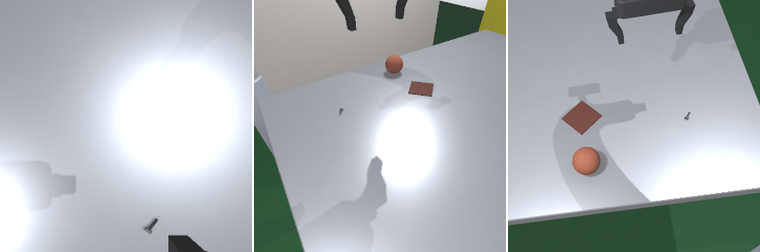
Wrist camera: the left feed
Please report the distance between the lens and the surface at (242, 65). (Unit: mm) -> 382 millimeters.
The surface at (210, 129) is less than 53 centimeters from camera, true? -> Yep.
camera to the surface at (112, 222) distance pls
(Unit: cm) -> 37.0 centimeters.
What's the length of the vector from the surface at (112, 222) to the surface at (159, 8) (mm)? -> 249 millimeters.
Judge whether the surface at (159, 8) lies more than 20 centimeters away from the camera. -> Yep.
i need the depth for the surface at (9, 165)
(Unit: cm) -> 35.4 centimeters.
